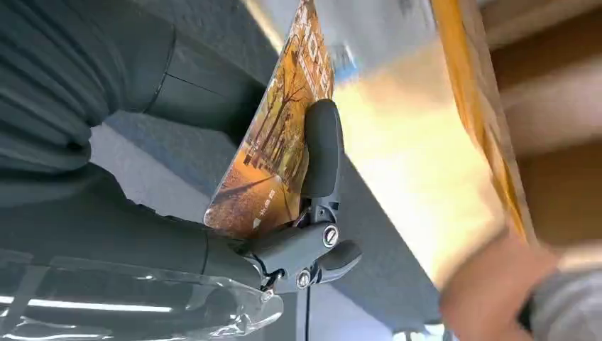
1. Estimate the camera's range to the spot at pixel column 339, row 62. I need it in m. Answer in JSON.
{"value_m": 0.193}
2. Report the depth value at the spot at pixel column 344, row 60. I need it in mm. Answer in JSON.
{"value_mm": 192}
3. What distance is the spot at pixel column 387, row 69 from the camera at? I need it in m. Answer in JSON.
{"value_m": 0.226}
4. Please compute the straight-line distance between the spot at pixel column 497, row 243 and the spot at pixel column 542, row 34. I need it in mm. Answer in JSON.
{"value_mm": 355}
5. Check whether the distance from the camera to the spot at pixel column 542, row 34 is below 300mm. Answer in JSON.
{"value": true}
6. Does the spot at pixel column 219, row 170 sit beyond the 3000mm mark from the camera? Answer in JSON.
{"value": false}
